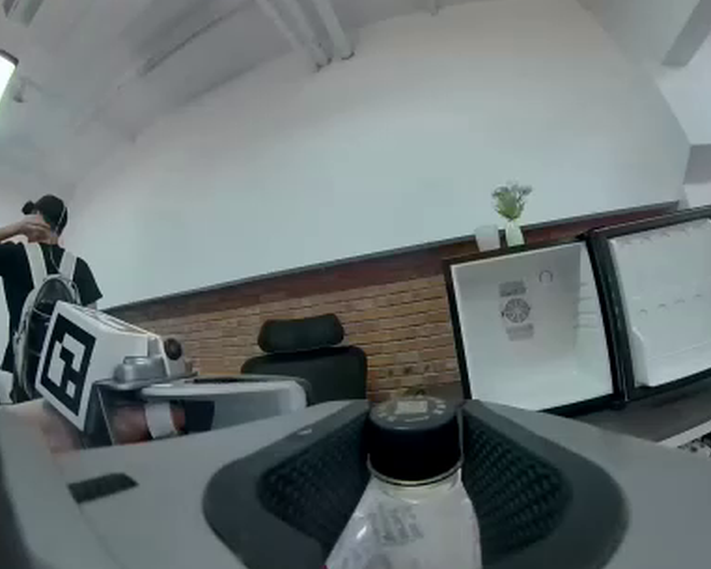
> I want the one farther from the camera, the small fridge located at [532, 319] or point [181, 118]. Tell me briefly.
Probably point [181, 118].
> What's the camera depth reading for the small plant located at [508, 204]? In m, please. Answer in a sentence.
I'd say 0.85 m.
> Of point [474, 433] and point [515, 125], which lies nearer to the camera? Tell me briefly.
Point [474, 433], by the look of it.
